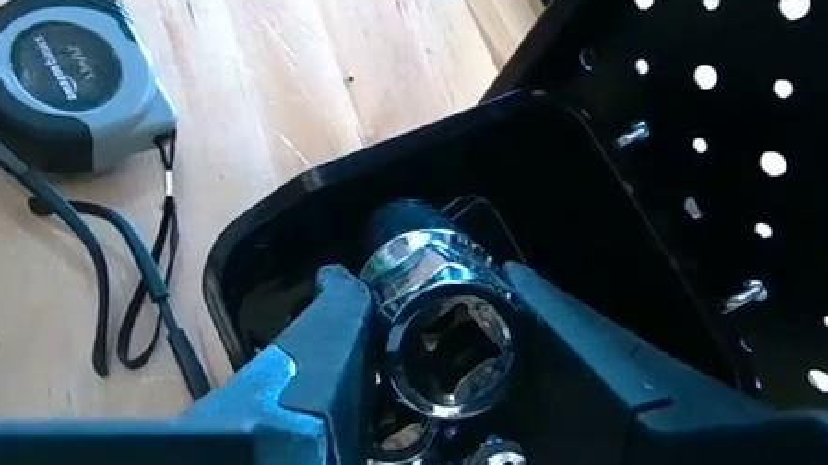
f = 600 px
To slide the tape measure at <69, 67> toward the silver socket at <432, 338>, which way should I push it, right or left, from the camera's view?
Answer:
right
When a scanner sweeps this picture from top to bottom, does it reach the tape measure at <69, 67> later than the silver socket at <432, 338>?
Answer:
no
Would the tape measure at <69, 67> need a longer hook than the silver socket at <432, 338> to pull it in to the camera?
Answer:
yes
To tow the tape measure at <69, 67> closer to the centre of the photo, which side of it should the rope be tied to, left or right?
Answer:
right
